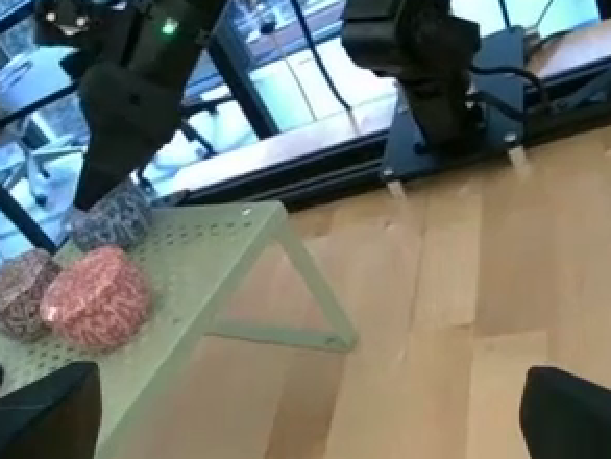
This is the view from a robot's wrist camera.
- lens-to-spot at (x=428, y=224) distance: 58.3 centimetres
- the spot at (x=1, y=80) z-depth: 270.0 centimetres
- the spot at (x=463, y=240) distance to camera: 54.6 centimetres
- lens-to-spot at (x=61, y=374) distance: 9.6 centimetres
